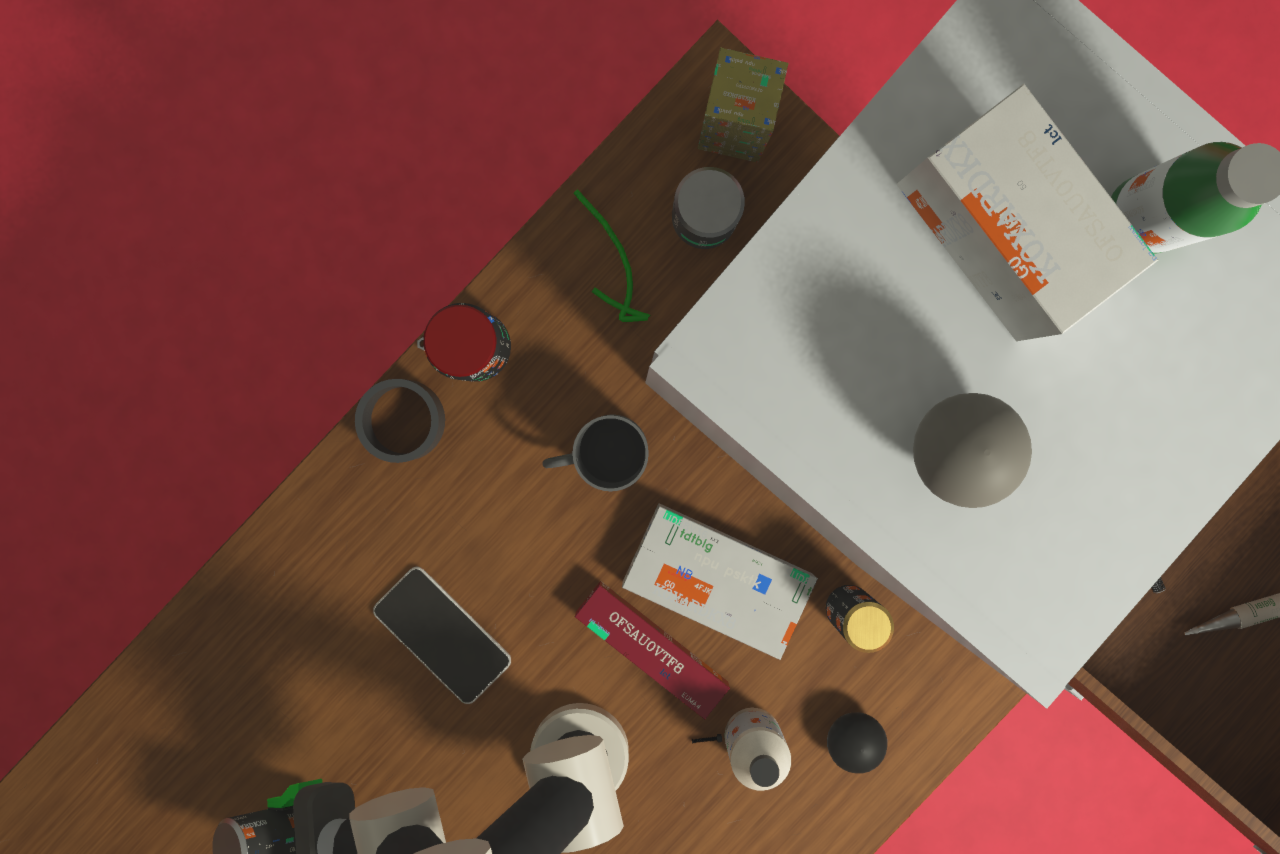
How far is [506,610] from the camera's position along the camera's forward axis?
1467 millimetres

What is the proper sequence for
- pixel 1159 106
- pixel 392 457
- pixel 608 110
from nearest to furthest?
pixel 1159 106 → pixel 392 457 → pixel 608 110

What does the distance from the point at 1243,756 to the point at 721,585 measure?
1.952 ft

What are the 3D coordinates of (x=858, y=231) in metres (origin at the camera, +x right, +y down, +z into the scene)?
(0.132, -0.118, 0.778)

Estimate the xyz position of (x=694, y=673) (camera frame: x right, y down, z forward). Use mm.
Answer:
(61, 274, 1431)

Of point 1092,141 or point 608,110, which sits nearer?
point 1092,141

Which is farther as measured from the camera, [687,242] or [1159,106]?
[687,242]

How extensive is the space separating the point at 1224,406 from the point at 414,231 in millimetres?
1515

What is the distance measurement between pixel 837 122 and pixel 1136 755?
1136 mm

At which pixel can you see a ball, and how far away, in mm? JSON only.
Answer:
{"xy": [972, 450], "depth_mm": 714}

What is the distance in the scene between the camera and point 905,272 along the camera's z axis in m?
0.778

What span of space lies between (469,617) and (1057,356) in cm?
85.4

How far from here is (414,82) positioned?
207.4 centimetres

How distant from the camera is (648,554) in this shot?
1.421 metres

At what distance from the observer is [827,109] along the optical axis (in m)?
2.075

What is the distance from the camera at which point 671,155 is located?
1.457 meters

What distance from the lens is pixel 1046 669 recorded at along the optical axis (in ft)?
2.568

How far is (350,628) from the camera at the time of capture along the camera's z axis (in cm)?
146.8
